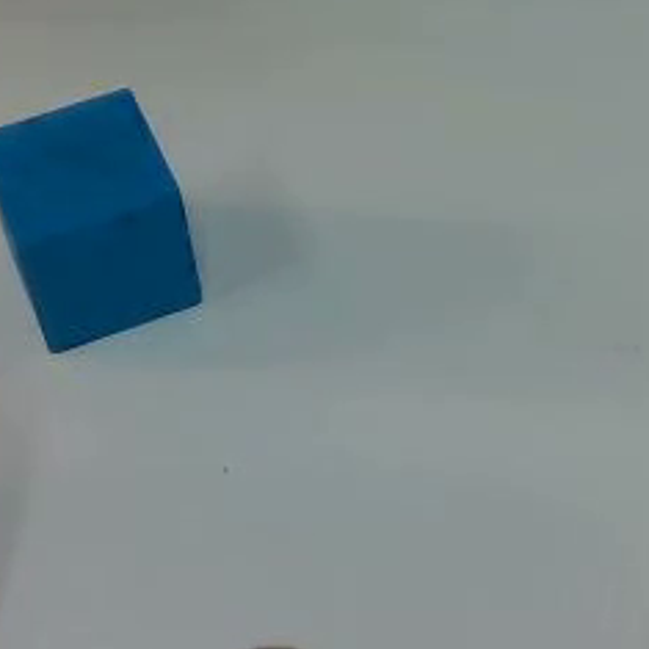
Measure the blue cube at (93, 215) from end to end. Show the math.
Real size ~ 6.7 cm
Edge pixels: (59, 112), (131, 327)
Apparent size = sqrt((131 - 59)**2 + (327 - 112)**2) = 227 px
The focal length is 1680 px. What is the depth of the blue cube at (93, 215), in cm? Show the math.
Distance = focal length * real size / apparent size = 1680 * 6.7 / 227 = 49.6 cm
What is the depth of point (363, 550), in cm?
45.4
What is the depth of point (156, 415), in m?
0.49
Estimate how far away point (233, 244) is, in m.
0.53
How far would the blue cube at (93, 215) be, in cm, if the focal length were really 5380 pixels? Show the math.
Distance = focal length * real size / apparent size = 5380 * 6.7 / 227 = 158.8 cm
